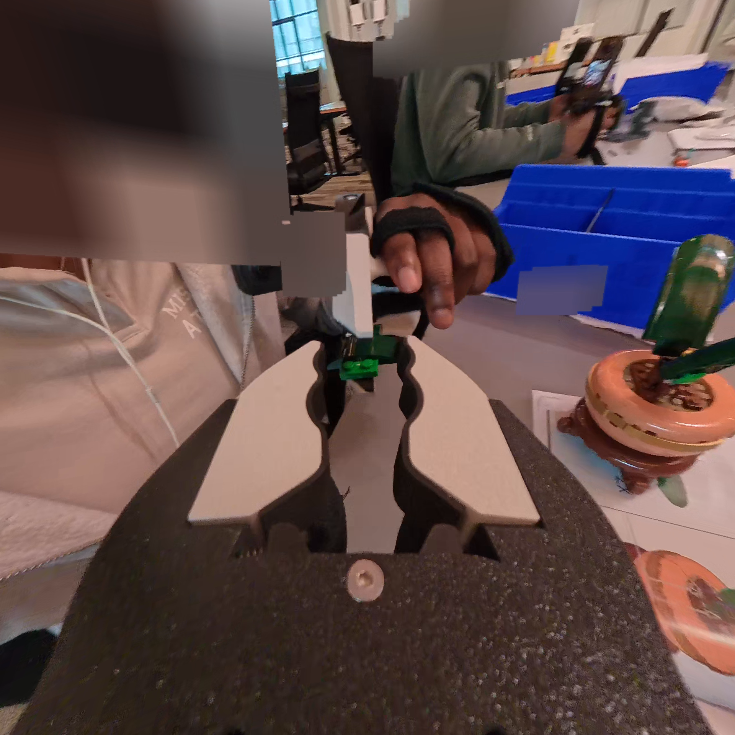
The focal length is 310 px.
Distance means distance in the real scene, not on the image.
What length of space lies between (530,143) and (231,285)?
79.6cm

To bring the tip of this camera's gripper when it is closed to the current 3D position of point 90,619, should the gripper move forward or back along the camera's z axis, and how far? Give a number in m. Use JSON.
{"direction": "back", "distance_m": 0.095}

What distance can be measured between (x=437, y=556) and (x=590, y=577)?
0.088 ft

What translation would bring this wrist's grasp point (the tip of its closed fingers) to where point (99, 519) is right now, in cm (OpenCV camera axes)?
(-16.6, 10.5, 5.0)

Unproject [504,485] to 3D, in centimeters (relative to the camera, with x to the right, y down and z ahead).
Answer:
(3.0, 2.6, 6.8)

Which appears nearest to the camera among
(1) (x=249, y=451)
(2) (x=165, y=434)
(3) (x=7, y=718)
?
(1) (x=249, y=451)

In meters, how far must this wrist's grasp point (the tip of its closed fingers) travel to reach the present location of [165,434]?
0.190

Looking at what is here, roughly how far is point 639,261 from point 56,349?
47.5cm

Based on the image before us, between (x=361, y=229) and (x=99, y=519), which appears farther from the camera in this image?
(x=99, y=519)

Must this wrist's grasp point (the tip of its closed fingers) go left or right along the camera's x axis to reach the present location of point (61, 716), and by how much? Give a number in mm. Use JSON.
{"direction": "left", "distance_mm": 38}

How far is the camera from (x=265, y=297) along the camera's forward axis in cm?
33.2

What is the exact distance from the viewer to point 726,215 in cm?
38.0

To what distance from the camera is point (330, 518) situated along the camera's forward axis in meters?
0.243

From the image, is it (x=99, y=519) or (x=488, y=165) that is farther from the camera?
(x=488, y=165)

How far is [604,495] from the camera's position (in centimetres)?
22.9

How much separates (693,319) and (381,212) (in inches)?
8.35

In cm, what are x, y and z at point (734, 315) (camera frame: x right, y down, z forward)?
(40.8, -5.8, 34.3)

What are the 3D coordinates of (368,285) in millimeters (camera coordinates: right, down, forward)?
(0, -33, 122)

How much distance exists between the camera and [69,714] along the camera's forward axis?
38 mm

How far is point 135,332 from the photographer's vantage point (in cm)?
21.9

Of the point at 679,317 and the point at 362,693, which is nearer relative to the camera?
the point at 362,693

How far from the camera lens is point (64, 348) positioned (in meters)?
0.191

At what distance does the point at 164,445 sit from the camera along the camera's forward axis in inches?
9.28

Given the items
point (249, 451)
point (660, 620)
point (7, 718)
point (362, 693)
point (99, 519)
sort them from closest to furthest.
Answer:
point (362, 693) < point (249, 451) < point (660, 620) < point (99, 519) < point (7, 718)

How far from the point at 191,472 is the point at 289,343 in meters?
0.355

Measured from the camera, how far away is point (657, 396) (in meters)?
0.203

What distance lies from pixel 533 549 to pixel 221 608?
0.177ft
